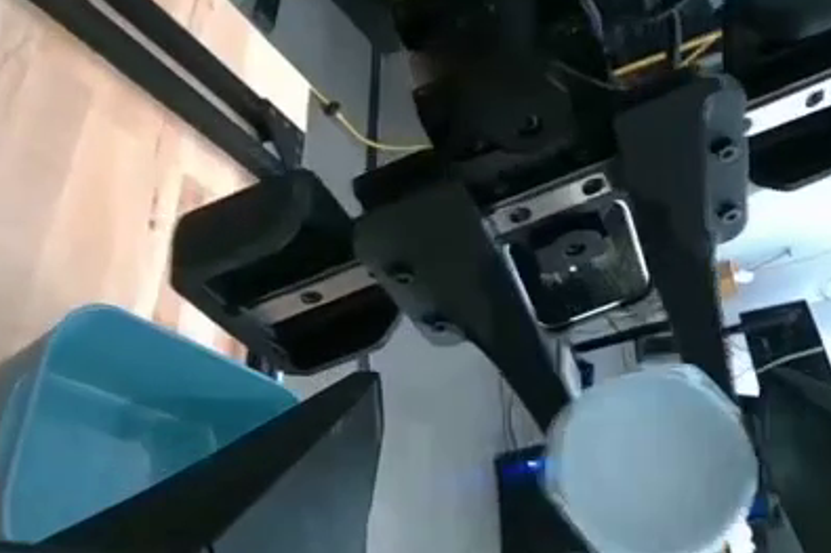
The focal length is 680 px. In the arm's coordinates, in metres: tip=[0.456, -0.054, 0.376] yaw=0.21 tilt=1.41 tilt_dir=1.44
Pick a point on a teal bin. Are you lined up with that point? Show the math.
Teal bin: pixel (116, 402)
Going straight down, the gripper lands at: (582, 395)
Error right in the image: about 0.128 m, after correcting for the viewing angle (in raw pixels, the point is left of the landing spot)
Error up in the image: about 0.212 m
Image right, in the arm's axes = (cos(yaw), sin(yaw)) = (cos(0.21), sin(0.21)) = (0.978, 0.208)
Image up, in the arm's axes = (-sin(yaw), cos(yaw)) = (-0.208, 0.978)
Move = error right * image right + error up * image up = 0.128 * (0.978, 0.208) + 0.212 * (-0.208, 0.978) = (0.081, 0.234) m
Goal = tip + move = (0.456, -0.054) + (0.081, 0.234) = (0.537, 0.180) m
Length of the move = sqrt(0.081^2 + 0.234^2) = 0.248 m
Lined up (within 0.02 m)? 0.248 >= 0.02, so no
